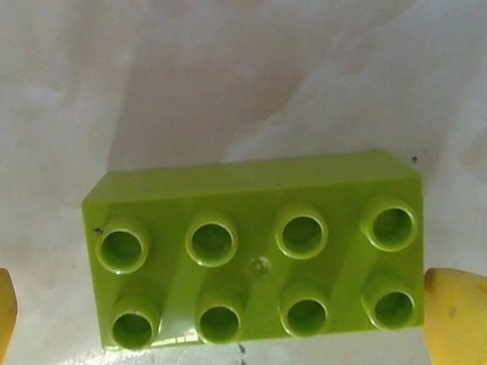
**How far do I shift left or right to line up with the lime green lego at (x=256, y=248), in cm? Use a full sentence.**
The lateral offset of the lime green lego at (x=256, y=248) from the gripper fingertips is 0.7 cm to the right.

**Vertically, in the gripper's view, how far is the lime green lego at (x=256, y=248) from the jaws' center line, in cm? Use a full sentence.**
For the arm to point straight at the lime green lego at (x=256, y=248), its up/down shift in the gripper's own frame is 1.6 cm up.

